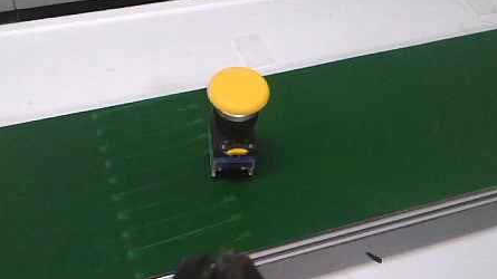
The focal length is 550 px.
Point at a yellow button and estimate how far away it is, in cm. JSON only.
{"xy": [239, 92], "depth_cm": 32.6}
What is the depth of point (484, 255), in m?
0.439
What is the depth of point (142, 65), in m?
0.545
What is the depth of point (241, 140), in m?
0.345
